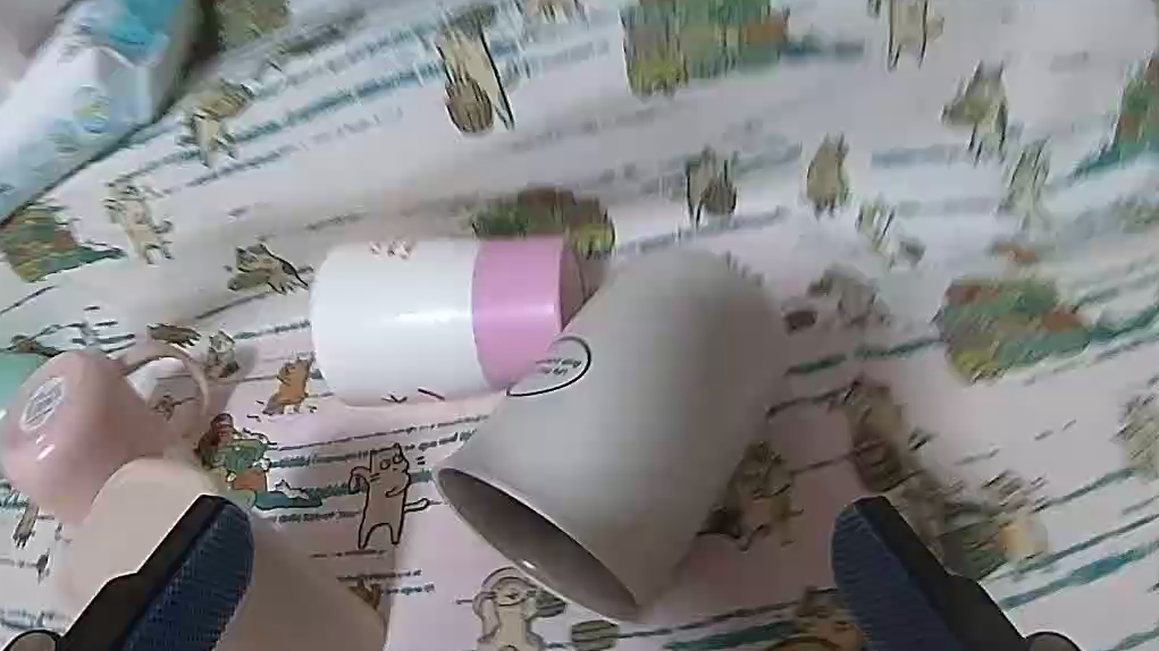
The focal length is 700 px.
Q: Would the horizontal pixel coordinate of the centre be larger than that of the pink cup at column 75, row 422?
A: yes
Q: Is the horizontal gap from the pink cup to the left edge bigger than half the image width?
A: no
